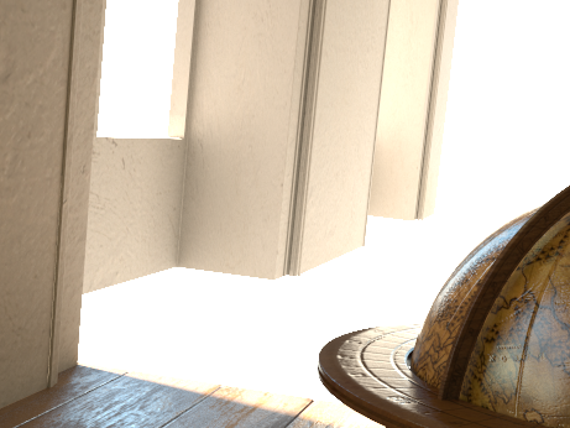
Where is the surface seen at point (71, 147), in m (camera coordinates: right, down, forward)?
(-1.03, -0.31, 5.41)

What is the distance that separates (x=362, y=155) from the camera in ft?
40.5

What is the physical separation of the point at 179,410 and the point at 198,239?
4.63 metres

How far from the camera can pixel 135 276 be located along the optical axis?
898cm

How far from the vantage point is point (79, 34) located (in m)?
5.37

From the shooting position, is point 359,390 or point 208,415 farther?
point 208,415

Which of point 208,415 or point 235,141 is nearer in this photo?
point 208,415

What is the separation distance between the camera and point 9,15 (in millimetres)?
4732

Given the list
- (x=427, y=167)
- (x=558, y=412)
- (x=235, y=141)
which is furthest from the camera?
(x=427, y=167)

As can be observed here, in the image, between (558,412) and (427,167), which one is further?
(427,167)

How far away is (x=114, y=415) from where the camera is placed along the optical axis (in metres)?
5.06

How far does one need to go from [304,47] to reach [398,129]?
25.0 feet

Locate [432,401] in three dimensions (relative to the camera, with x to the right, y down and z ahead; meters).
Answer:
(0.25, 0.32, 1.85)

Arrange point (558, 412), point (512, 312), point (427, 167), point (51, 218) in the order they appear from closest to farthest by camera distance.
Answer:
point (558, 412) < point (512, 312) < point (51, 218) < point (427, 167)

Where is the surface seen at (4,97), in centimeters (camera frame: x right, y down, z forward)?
(-118, -49, 476)

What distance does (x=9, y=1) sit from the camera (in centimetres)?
472

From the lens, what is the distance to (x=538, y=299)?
6.08 ft

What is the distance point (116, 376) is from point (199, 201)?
4132 millimetres

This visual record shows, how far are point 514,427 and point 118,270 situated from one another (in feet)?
23.3

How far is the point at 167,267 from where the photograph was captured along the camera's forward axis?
9.66 m

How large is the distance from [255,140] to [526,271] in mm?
7763

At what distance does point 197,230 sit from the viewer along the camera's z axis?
32.2 feet

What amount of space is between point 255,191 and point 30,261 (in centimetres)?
462
